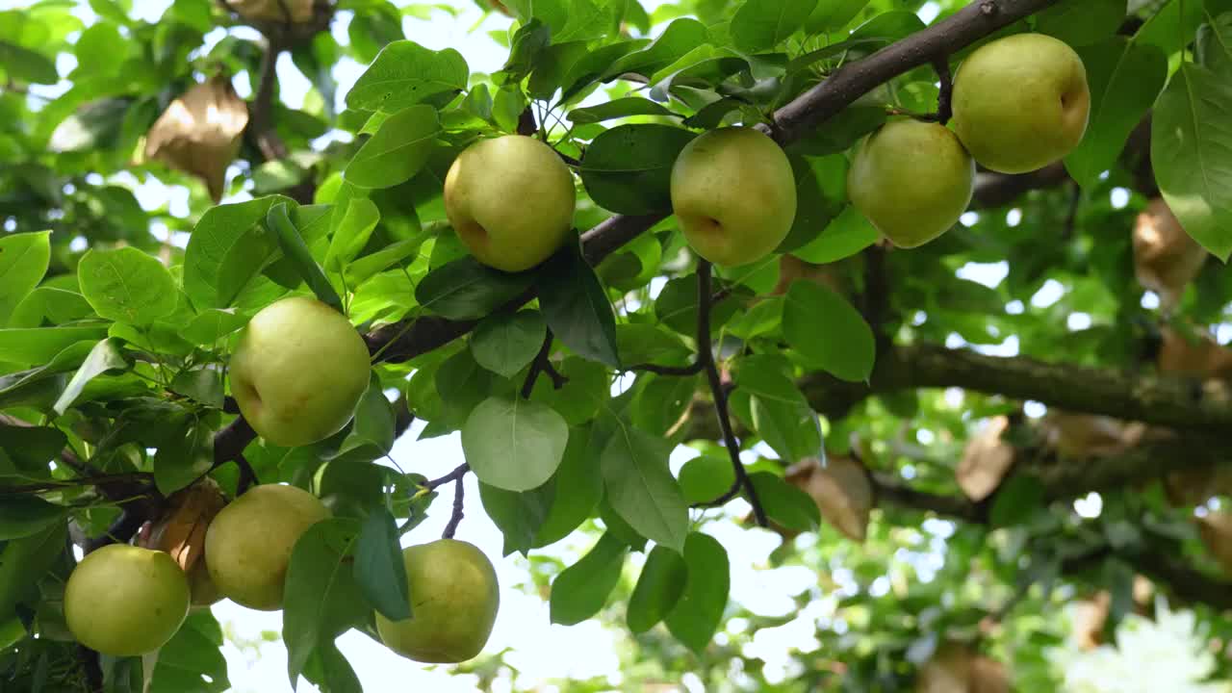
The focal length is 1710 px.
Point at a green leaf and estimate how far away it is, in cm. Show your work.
Location: (320, 592)
Edge pixels: (293, 685), (338, 518)
Size in the image = √((338 - 293)² + (685 - 518)²) = 173 px
Physical size ≈ 9.5 cm
Depth = focal length · physical size / size in the image = 1710 · 9.5 / 173 = 93.9 cm
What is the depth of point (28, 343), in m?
0.925
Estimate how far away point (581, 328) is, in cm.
90.8
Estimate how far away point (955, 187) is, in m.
0.907
